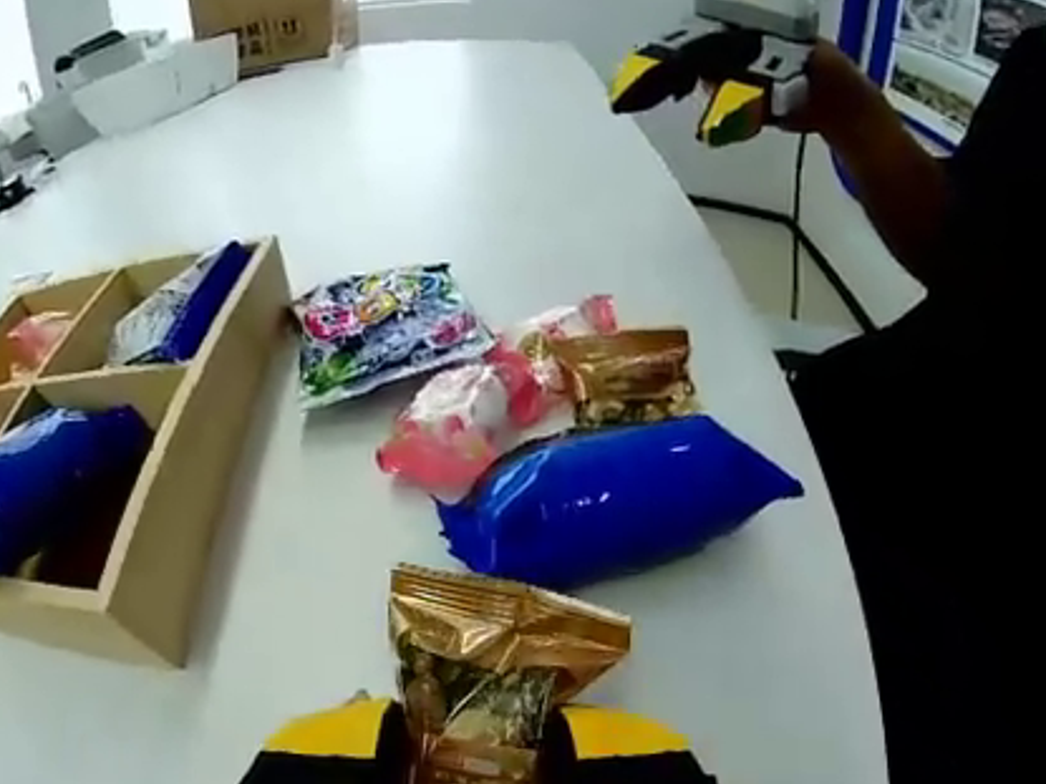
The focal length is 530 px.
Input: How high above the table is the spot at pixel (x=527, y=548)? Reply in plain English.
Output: Its height is 3.2 centimetres.
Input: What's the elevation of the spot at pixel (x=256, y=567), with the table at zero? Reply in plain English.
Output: It's 0.0 centimetres up.
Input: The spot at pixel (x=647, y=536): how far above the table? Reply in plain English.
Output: It's 2.8 centimetres up.
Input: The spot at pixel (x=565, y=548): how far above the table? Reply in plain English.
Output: Its height is 3.0 centimetres.
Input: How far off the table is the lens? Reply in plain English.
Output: The camera is at 15.8 centimetres.
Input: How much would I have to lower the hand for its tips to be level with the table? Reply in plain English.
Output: I'd estimate 3.0 centimetres.
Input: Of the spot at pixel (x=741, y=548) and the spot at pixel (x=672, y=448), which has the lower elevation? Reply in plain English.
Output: The spot at pixel (x=741, y=548) is lower.
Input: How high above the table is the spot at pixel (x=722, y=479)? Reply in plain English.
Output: It's 3.8 centimetres up.
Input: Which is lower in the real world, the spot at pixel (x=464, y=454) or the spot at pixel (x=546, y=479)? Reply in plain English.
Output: It's the spot at pixel (x=464, y=454).
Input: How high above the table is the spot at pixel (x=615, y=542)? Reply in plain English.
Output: Its height is 2.9 centimetres.
